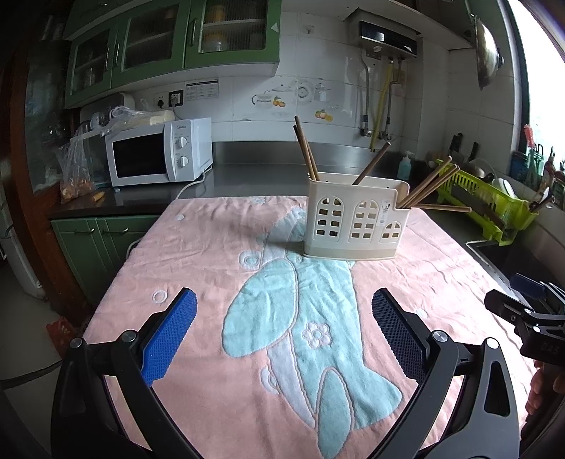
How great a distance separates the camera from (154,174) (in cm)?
73.9

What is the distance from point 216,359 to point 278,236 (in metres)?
0.285

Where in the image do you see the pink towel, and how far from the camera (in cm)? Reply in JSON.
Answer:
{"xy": [212, 254], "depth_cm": 38.2}

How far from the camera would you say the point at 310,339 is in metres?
0.244

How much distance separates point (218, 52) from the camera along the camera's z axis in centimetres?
57.7

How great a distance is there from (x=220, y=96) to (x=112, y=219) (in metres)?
0.767

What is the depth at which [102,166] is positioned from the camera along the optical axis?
2.470 ft

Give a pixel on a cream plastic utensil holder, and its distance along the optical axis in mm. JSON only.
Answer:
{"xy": [356, 222], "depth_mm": 351}

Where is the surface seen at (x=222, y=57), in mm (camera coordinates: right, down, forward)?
(-226, -625, 591)

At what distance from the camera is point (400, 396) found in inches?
6.42

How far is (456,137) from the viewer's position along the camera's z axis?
0.852m

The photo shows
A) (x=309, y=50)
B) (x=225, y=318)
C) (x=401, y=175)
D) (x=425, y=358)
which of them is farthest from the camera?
(x=401, y=175)

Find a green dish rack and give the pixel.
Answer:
(483, 201)

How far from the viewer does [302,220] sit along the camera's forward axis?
20.50 inches

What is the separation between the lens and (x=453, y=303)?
0.907 feet

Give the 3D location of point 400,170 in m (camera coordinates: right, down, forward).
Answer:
(0.626, -0.315, 1.030)

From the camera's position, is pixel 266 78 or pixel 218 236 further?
pixel 266 78

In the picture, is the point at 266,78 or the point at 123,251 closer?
the point at 123,251

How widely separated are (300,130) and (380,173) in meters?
0.949

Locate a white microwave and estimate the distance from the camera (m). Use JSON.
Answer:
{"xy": [159, 155], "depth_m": 0.703}

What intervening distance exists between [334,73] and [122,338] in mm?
1248
